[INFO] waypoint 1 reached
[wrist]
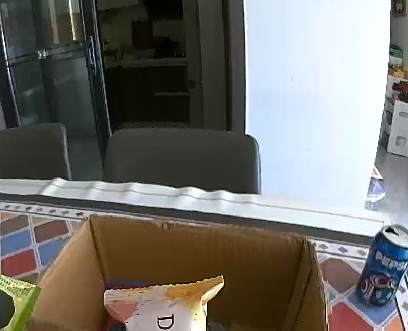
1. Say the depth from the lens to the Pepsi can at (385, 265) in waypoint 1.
35.3 centimetres
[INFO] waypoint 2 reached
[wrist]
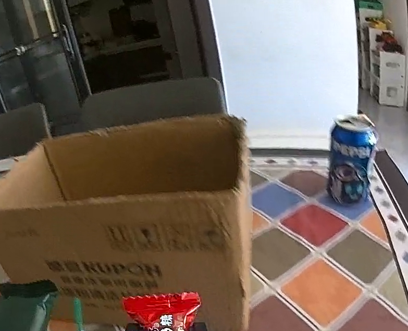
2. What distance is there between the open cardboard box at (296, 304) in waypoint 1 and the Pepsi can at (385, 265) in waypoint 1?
15.7 centimetres
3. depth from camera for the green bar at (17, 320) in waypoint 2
13.2 centimetres
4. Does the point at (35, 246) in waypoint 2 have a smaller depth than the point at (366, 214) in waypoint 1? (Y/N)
Y
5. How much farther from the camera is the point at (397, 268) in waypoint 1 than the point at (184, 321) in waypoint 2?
24.0 centimetres
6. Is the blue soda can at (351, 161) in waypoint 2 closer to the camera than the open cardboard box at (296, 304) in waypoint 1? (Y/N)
N
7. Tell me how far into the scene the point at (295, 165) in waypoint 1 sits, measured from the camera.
140.5 centimetres
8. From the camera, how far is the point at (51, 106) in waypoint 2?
173.1 centimetres
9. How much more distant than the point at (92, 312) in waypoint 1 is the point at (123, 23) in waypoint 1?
302.7 centimetres
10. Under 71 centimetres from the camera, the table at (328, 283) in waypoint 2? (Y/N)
Y
